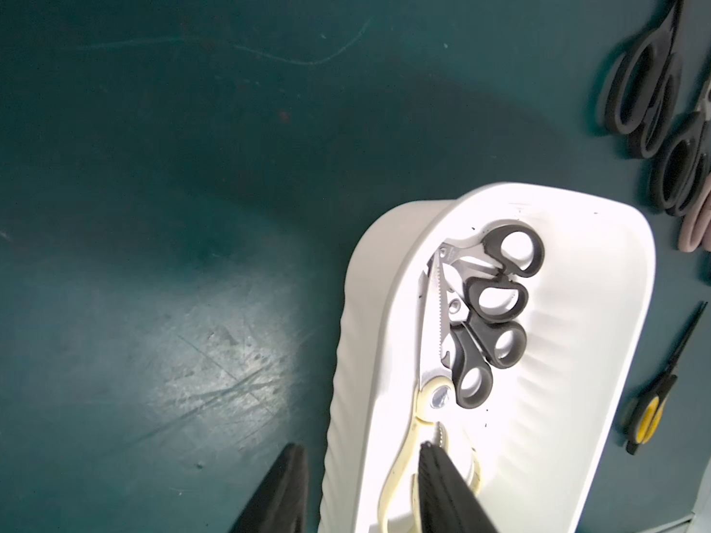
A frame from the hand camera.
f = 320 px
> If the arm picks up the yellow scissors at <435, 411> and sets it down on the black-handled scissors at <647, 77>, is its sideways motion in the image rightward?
yes
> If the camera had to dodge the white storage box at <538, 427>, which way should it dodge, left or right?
left
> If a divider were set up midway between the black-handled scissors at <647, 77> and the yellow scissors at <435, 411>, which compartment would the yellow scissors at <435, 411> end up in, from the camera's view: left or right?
left
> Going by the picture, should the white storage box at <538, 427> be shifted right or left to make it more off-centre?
right
